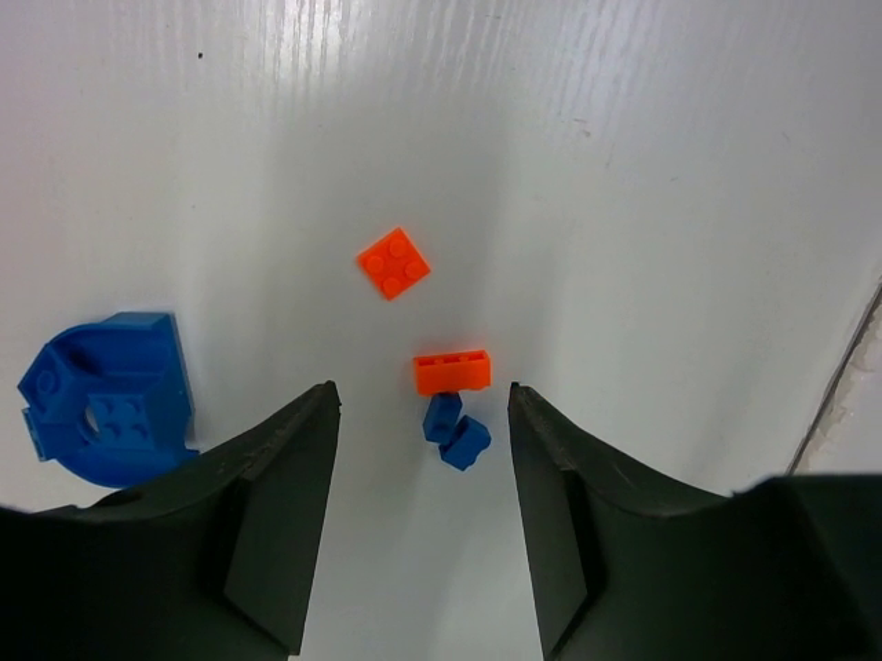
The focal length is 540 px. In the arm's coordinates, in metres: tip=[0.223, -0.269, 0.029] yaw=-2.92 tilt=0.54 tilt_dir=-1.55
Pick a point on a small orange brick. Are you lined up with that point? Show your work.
Small orange brick: at (393, 265)
Spot straight below the gripper: (416, 368)
Gap right in the image ≈ -0.006 m
Gap up in the image ≈ 0.032 m
Image right, in the arm's axes = (cos(yaw), sin(yaw)) = (cos(-2.92), sin(-2.92)) = (-0.976, -0.220)
Image up, in the arm's axes = (-sin(yaw), cos(yaw)) = (0.220, -0.976)
Move = gap right × image right + gap up × image up = -0.006 × (-0.976, -0.220) + 0.032 × (0.220, -0.976) = (0.013, -0.030) m
Target = tip + move = (0.223, -0.269) + (0.013, -0.030) = (0.236, -0.299) m
Length of the move = √(0.013² + (-0.030)²) = 0.033 m
Lined up (within 0.02 m)? 0.033 ≥ 0.02, so no
